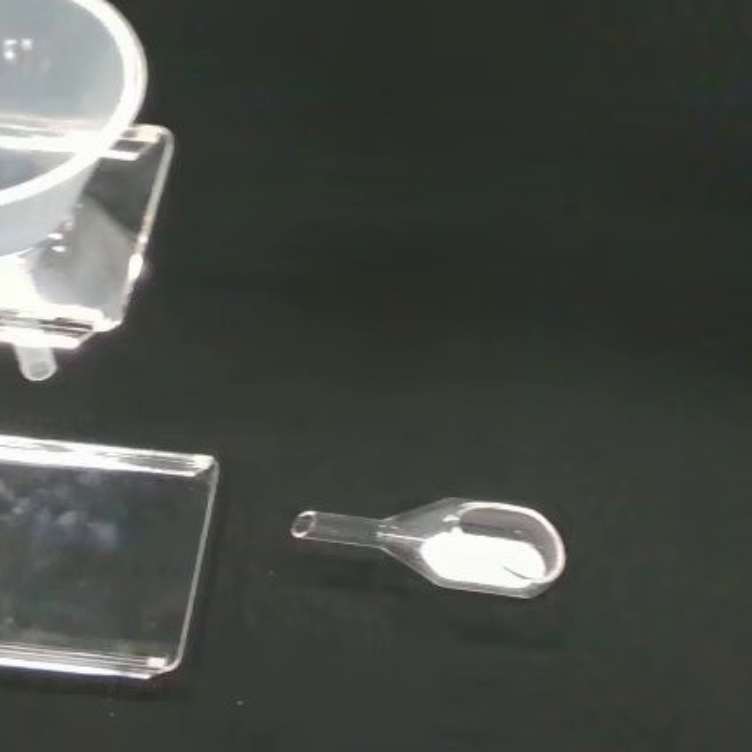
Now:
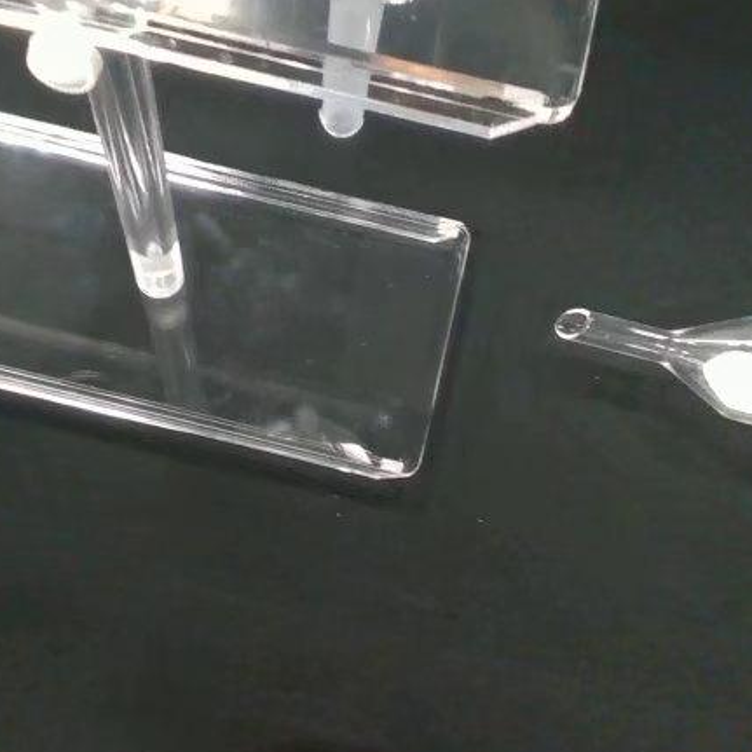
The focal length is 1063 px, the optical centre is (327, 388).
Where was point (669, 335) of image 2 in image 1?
[383, 524]
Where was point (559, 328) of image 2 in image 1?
[293, 530]
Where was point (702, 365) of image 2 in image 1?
[419, 546]
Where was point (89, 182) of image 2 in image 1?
out of view
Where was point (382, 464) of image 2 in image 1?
[149, 663]
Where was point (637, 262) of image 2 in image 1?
[362, 470]
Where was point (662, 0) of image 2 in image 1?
[369, 273]
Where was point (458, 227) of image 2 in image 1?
[209, 460]
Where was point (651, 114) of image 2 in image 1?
[366, 356]
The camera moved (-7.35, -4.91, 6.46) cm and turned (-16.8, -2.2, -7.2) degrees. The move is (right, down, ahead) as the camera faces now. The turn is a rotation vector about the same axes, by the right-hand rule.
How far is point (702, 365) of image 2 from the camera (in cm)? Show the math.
Same point in image 1: (419, 546)
Lens distortion: small
Without the rotation = (419, 546) rotated by (16.8, 2.2, 7.2) degrees = (459, 246)
Disparity in x = 459 - 702 = -243 px
Pixels from centre = 459 - 327 = 132 px
Depth = (focal length * move right - pixels from centre * move ahead) / disparity = (1063 * (-7.35) - 132 * 6.46) / (-243) = (-7813.05 - 852.72) / (-243) = -8665.77 / (-243) = 35.7 cm
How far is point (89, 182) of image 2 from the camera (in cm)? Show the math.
Same point in image 1: out of view, so can't triangulate
Estimated depth ≈ 37.3 cm
